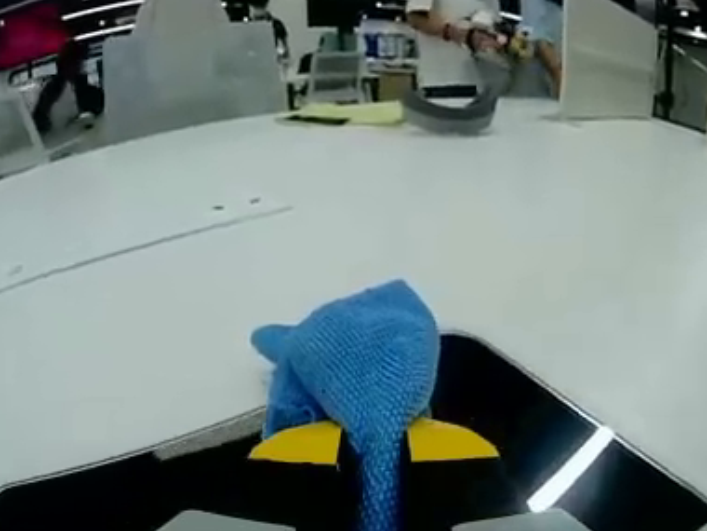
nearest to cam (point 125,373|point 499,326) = point 125,373
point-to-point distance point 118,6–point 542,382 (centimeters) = 698.3
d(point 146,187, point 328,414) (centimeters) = 40.8
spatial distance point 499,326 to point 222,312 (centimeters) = 14.4
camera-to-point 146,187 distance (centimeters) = 41.4
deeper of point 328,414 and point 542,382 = point 542,382
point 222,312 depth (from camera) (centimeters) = 20.4
